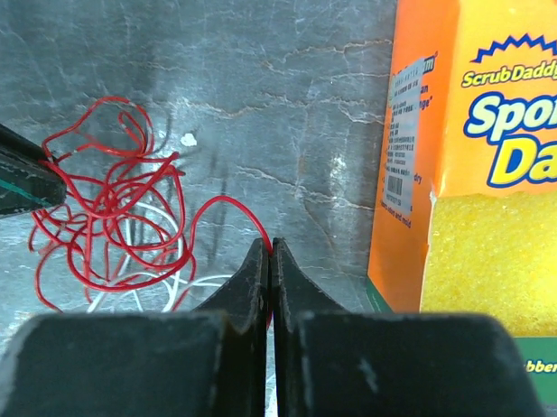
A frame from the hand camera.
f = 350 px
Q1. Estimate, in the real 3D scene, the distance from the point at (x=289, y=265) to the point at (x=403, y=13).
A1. About 108 mm

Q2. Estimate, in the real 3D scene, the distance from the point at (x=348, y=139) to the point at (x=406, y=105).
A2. About 42 mm

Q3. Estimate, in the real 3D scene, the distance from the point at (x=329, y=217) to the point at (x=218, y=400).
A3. About 137 mm

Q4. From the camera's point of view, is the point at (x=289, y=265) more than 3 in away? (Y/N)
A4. Y

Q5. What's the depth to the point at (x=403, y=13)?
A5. About 137 mm

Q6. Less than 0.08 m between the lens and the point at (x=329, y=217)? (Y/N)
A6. N

